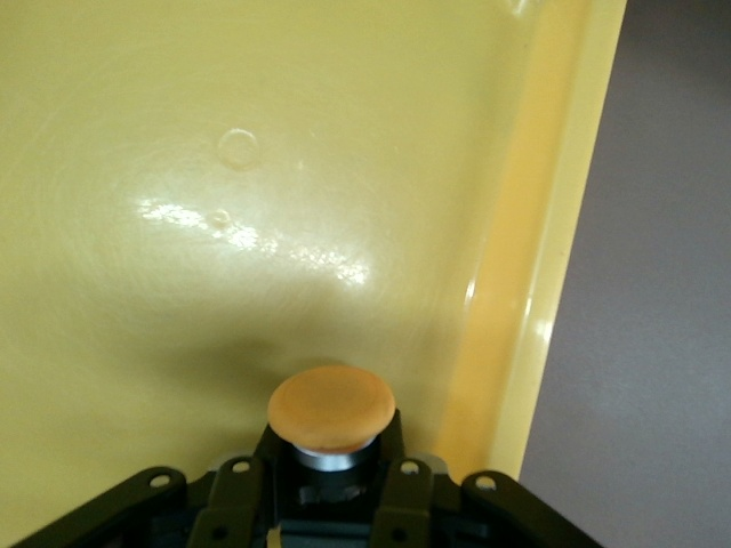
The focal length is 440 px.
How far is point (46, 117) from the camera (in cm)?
16.0
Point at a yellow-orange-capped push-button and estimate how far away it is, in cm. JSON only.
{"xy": [331, 408], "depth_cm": 13.1}
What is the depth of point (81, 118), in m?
0.16
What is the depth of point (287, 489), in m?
0.12
